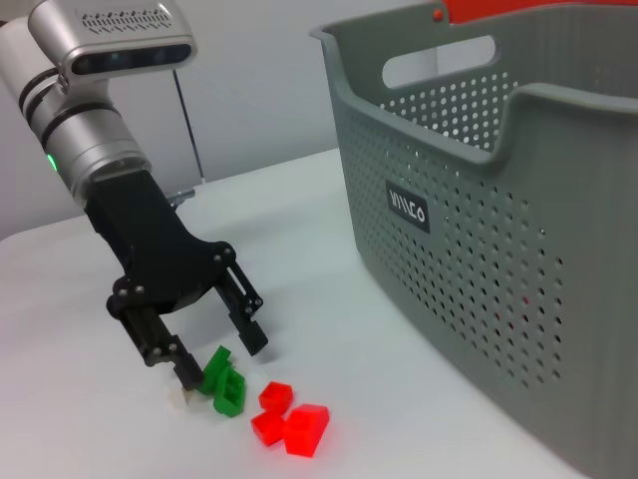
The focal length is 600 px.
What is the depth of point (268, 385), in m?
0.381
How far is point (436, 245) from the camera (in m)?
0.348
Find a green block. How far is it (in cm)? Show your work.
Location: (225, 379)
Edges: (215, 389), (245, 394)
Size in pixels = √((245 - 215)² + (394 - 389)²) = 30 px
True size ≈ 2.0 cm
Distance = focal length · true size / size in pixels = 600 · 2.0 / 30 = 40.0 cm
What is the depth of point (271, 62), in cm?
78.0
